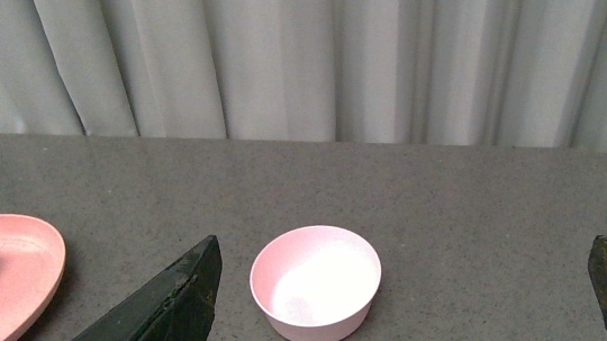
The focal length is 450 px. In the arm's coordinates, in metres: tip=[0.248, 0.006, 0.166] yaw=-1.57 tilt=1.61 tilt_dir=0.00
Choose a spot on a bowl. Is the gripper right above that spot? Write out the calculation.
Bowl: at (317, 283)
Going straight down, the gripper lands: below the image
Gap right in the image ≈ -0.057 m
Gap up in the image ≈ 0.265 m
Image right, in the arm's axes = (cos(yaw), sin(yaw)) = (cos(-1.57), sin(-1.57)) = (0.001, -1.000)
Image up, in the arm's axes = (-sin(yaw), cos(yaw)) = (1.000, 0.001)
Move = gap right × image right + gap up × image up = -0.057 × (0.001, -1.000) + 0.265 × (1.000, 0.001) = (0.265, 0.057) m
Target = tip + move = (0.248, 0.006) + (0.265, 0.057) = (0.513, 0.063) m
Length of the move = √(0.265² + 0.057²) = 0.271 m
Lined up (within 0.02 m)? 0.271 ≥ 0.02, so no
